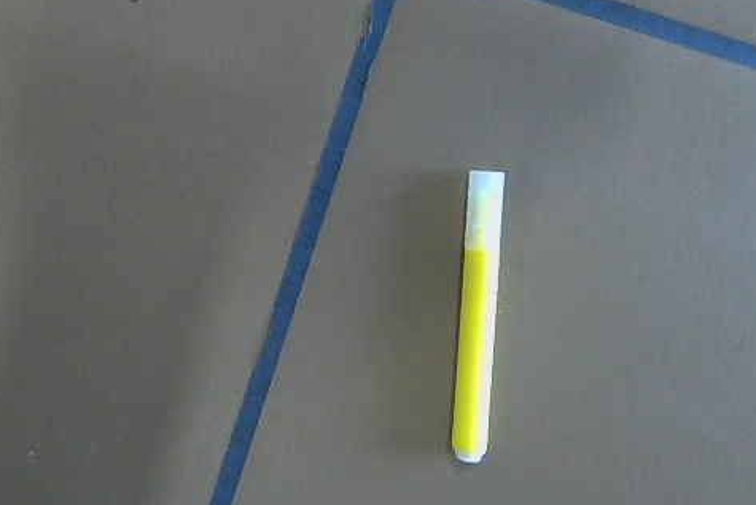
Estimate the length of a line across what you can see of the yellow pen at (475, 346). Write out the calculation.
Actual span ≈ 13.5 cm
Edge pixels: (468, 463), (486, 170)
Span in pixels = √((486 − 468)² + (463 − 170)²) = 294 px
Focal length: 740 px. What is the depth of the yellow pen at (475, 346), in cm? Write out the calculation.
Distance = focal length × actual span ÷ span in pixels = 740 × 13.5 ÷ 294 = 34.0 cm
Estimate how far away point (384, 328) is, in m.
0.344
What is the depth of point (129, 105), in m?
0.342
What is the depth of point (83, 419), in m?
0.349
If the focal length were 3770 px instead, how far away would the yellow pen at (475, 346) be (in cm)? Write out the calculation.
Distance = focal length × actual span ÷ span in pixels = 3770 × 13.5 ÷ 294 = 173.1 cm
